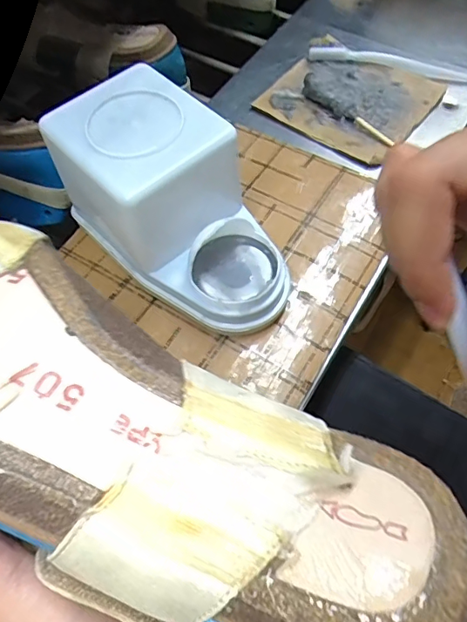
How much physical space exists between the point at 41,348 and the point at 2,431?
0.03 m

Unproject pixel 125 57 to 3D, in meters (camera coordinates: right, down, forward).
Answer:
(-0.111, -0.260, 0.502)

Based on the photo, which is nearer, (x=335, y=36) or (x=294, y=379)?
(x=294, y=379)

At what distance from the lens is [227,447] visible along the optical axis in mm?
138

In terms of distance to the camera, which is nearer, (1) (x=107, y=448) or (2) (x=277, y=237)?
(1) (x=107, y=448)

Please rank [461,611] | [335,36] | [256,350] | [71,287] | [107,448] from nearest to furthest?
[461,611] → [107,448] → [71,287] → [256,350] → [335,36]

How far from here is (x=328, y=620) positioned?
0.366 feet

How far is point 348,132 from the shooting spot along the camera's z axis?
0.47 m

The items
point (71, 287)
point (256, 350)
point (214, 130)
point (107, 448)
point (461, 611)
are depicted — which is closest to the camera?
point (461, 611)

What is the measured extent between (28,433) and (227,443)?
54 millimetres

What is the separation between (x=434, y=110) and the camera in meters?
0.49

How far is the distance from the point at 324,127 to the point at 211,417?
0.40 meters

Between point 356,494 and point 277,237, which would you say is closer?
point 356,494

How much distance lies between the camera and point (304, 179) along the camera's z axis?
0.44m

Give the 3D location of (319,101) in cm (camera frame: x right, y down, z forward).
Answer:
(8.5, -20.7, 48.3)

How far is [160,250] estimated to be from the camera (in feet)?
1.14

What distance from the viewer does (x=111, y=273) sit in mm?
392

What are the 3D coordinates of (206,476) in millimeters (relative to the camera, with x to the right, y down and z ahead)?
(-7, 44, 131)

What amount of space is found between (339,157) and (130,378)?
37.1 centimetres

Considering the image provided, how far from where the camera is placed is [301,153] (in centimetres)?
45.5

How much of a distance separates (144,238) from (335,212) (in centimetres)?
17.5

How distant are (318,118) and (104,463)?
1.430ft

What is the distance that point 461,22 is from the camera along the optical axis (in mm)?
574
